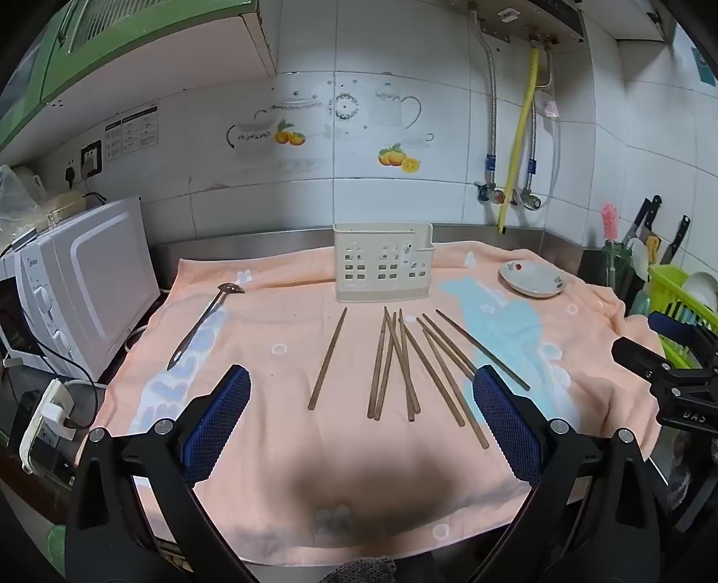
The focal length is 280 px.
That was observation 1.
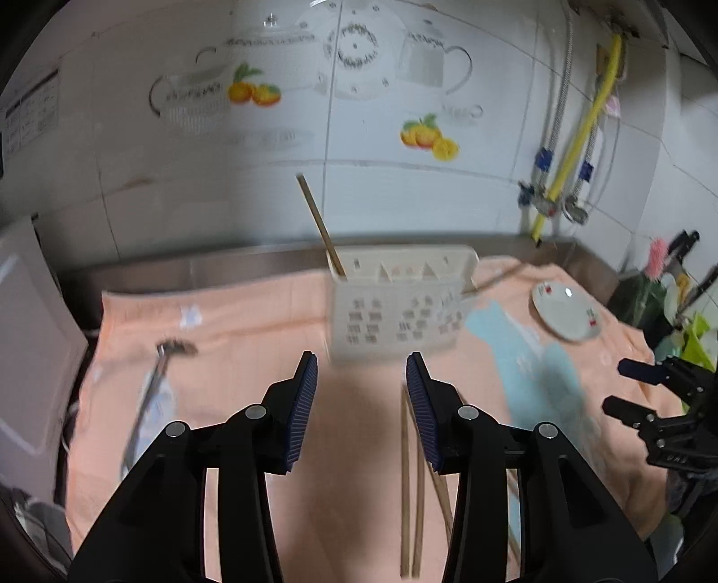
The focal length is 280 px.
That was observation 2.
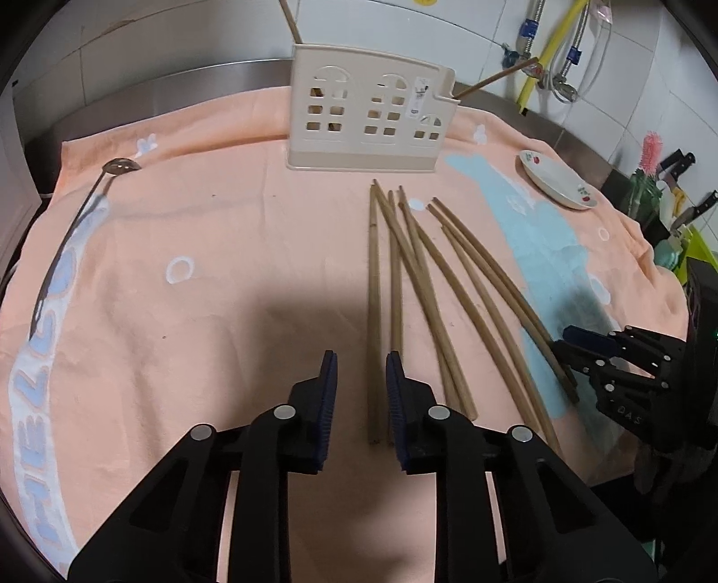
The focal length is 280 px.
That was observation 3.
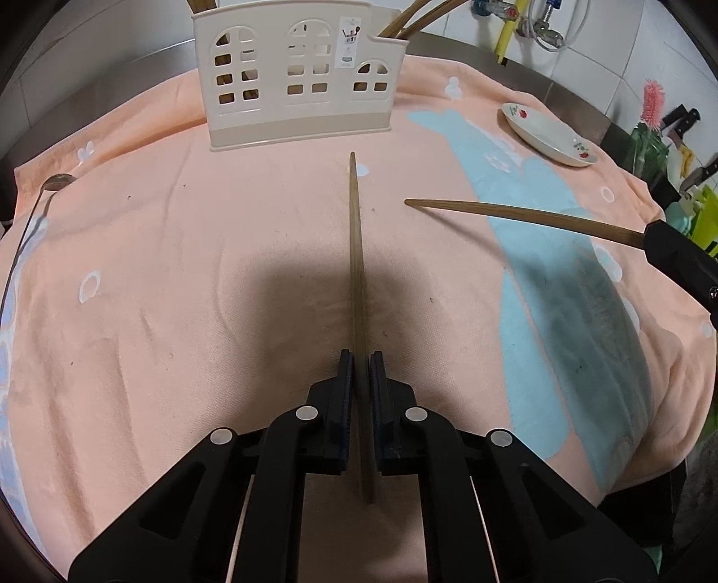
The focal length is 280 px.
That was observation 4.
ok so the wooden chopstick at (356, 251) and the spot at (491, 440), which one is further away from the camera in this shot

wooden chopstick at (356, 251)

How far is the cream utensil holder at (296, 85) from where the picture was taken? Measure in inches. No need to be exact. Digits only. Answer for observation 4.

7

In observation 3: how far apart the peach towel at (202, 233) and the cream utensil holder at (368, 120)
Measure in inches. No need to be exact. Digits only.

8

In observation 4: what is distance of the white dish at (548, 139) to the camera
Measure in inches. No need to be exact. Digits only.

14

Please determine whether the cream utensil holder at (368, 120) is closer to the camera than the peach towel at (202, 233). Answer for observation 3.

No.

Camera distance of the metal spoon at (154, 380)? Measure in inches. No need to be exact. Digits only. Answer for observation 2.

10

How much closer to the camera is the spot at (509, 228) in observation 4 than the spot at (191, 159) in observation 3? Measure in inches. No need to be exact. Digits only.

3

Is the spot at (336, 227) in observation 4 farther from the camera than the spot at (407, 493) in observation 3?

Yes.

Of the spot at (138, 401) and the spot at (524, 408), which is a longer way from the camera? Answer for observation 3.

spot at (524, 408)

